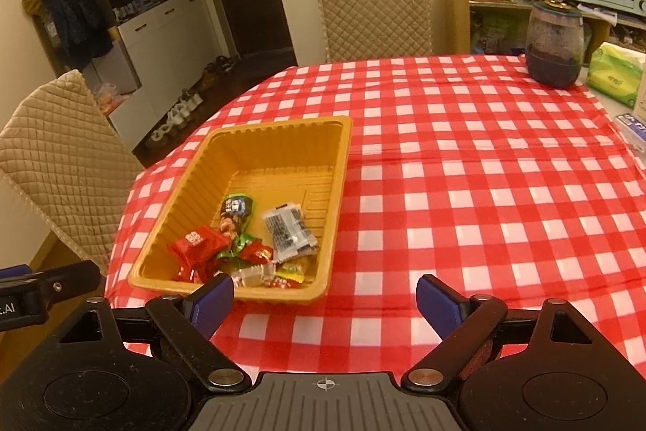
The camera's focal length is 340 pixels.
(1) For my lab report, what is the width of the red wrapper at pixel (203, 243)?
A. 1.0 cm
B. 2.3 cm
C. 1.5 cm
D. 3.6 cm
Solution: D
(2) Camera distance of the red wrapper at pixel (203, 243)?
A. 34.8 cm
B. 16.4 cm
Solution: A
